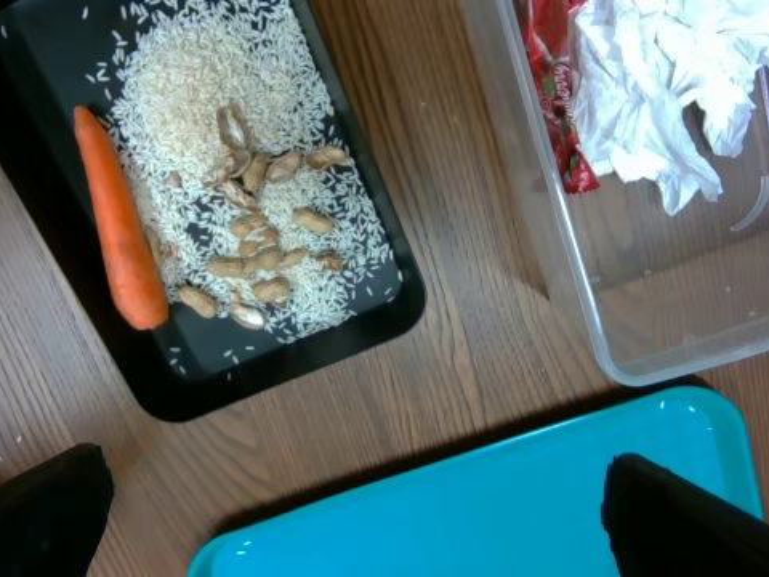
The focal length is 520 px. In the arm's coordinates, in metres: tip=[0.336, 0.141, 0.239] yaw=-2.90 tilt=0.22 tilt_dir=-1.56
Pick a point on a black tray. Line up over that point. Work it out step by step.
Black tray: pixel (28, 130)
Where the gripper would land: (339, 252)
Error right in the picture ≈ -0.183 m
Error up in the picture ≈ 0.073 m
Picture right, in the arm's axes = (cos(yaw), sin(yaw)) = (cos(-2.90), sin(-2.90)) = (-0.971, -0.239)
Picture up, in the arm's axes = (-sin(yaw), cos(yaw)) = (0.239, -0.971)
Move = error right × picture right + error up × picture up = -0.183 × (-0.971, -0.239) + 0.073 × (0.239, -0.971) = (0.195, -0.027) m
Target = tip + move = (0.336, 0.141) + (0.195, -0.027) = (0.531, 0.114) m
Distance to move = √(0.195² + (-0.027)²) = 0.197 m
Lined up to begin with (within 0.02 m)? 0.197 ≥ 0.02, so no
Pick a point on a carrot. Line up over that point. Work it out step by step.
Carrot: pixel (135, 279)
Where the gripper would land: (339, 252)
Error right in the picture ≈ -0.122 m
Error up in the picture ≈ -0.013 m
Picture right, in the arm's axes = (cos(yaw), sin(yaw)) = (cos(-2.90), sin(-2.90)) = (-0.971, -0.239)
Picture up, in the arm's axes = (-sin(yaw), cos(yaw)) = (0.239, -0.971)
Move = error right × picture right + error up × picture up = -0.122 × (-0.971, -0.239) + (-0.013) × (0.239, -0.971) = (0.115, 0.042) m
Target = tip + move = (0.336, 0.141) + (0.115, 0.042) = (0.451, 0.183) m
Distance to move = √(0.115² + 0.042²) = 0.122 m
Lined up to begin with (within 0.02 m)? 0.122 ≥ 0.02, so no
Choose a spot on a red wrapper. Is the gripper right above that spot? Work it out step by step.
Red wrapper: pixel (537, 31)
Where the gripper would land: (339, 252)
Error right in the picture ≈ 0.104 m
Error up in the picture ≈ 0.124 m
Picture right, in the arm's axes = (cos(yaw), sin(yaw)) = (cos(-2.90), sin(-2.90)) = (-0.971, -0.239)
Picture up, in the arm's axes = (-sin(yaw), cos(yaw)) = (0.239, -0.971)
Move = error right × picture right + error up × picture up = 0.104 × (-0.971, -0.239) + 0.124 × (0.239, -0.971) = (-0.071, -0.145) m
Target = tip + move = (0.336, 0.141) + (-0.071, -0.145) = (0.265, -0.004) m
Distance to move = √((-0.071)² + (-0.145)²) = 0.161 m
Lined up (within 0.02 m)? 0.161 ≥ 0.02, so no
